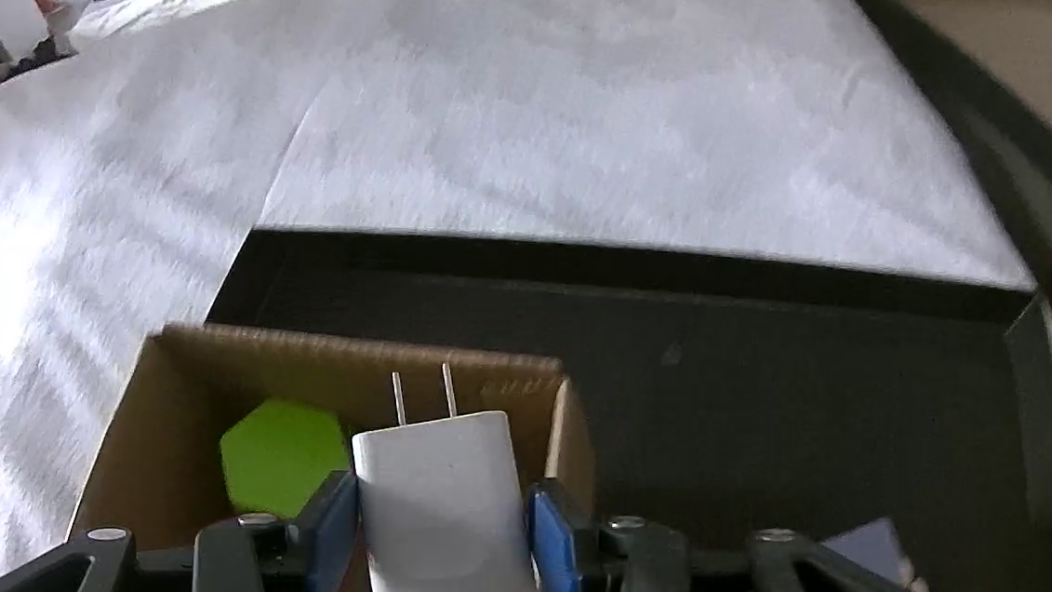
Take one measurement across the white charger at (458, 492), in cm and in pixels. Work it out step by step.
Actual size ≈ 2.9 cm
Edge pixels: (360, 507), (518, 483)
Size in pixels = √((518 - 360)² + (507 - 483)²) = 160 px
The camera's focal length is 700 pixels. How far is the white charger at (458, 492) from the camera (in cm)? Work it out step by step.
Distance = focal length · actual size / size in pixels = 700 · 2.9 / 160 = 12.7 cm
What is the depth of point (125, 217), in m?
0.440
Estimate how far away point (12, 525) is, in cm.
31.1
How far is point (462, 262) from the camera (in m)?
0.331
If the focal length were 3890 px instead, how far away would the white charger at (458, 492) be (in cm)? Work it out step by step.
Distance = focal length · actual size / size in pixels = 3890 · 2.9 / 160 = 70.5 cm
